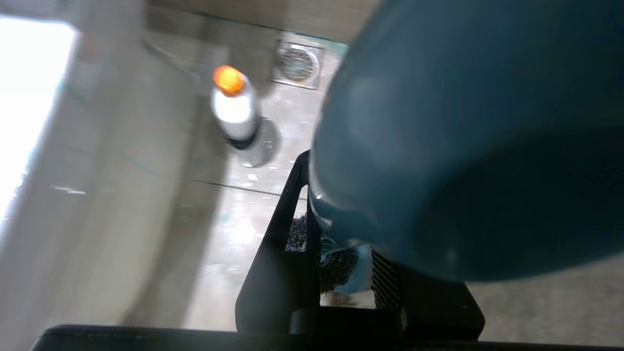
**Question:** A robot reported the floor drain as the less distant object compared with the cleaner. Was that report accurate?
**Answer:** no

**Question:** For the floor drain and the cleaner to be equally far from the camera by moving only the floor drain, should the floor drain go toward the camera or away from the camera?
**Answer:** toward the camera

